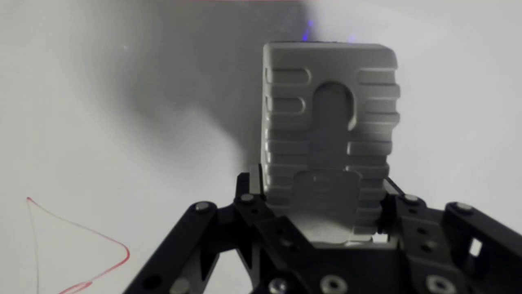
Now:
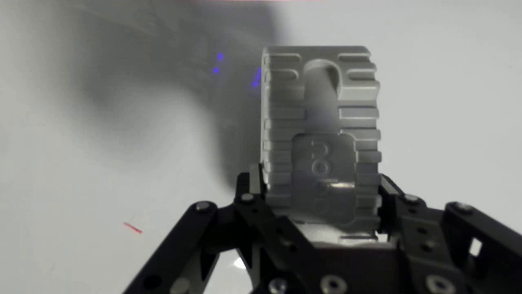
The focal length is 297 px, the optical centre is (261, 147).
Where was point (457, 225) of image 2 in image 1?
on the gripper
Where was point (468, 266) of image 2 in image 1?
on the gripper
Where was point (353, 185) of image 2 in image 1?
moved
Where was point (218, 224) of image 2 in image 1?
on the gripper
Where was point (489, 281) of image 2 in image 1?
on the gripper
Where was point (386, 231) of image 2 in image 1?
on the gripper
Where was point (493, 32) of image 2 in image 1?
out of view
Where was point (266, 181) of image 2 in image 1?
on the gripper
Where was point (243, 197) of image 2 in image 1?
on the gripper
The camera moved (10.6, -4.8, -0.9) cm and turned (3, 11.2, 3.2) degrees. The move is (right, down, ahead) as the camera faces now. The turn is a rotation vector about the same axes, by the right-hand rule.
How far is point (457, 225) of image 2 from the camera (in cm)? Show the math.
Match in image 1: it moves with the camera, so can't triangulate
Depth ≈ 11.7 cm
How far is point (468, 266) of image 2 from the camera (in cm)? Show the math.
Match in image 1: it moves with the camera, so can't triangulate
Depth ≈ 12.0 cm
